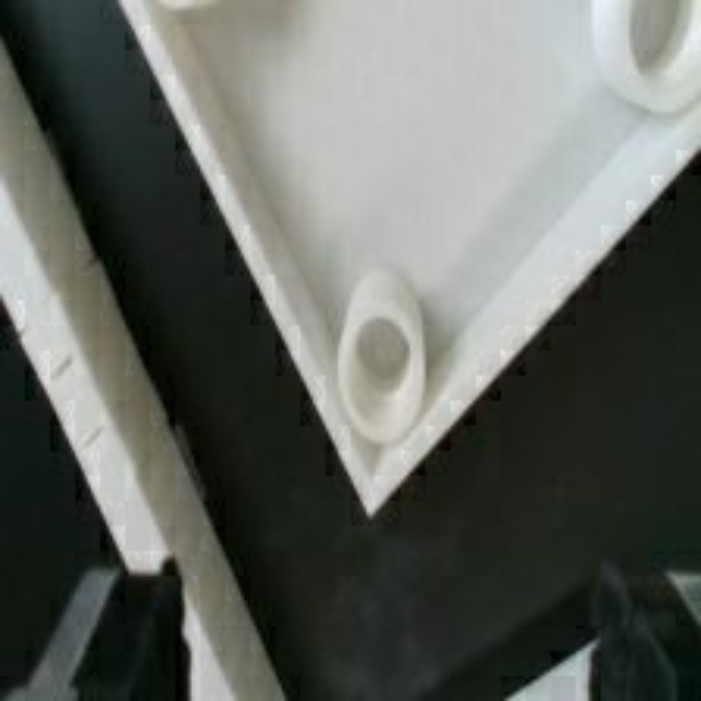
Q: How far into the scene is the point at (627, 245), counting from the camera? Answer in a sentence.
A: As far as I can tell, the point at (627, 245) is 0.194 meters from the camera.
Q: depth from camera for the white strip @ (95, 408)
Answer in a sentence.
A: The picture puts the white strip @ (95, 408) at a depth of 0.207 meters.
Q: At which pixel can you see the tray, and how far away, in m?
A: (408, 189), 0.199 meters
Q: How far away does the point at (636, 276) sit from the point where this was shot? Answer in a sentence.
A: Relative to the camera, the point at (636, 276) sits at a depth of 0.196 meters.
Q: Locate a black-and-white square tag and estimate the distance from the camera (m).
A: I can't see the black-and-white square tag here.
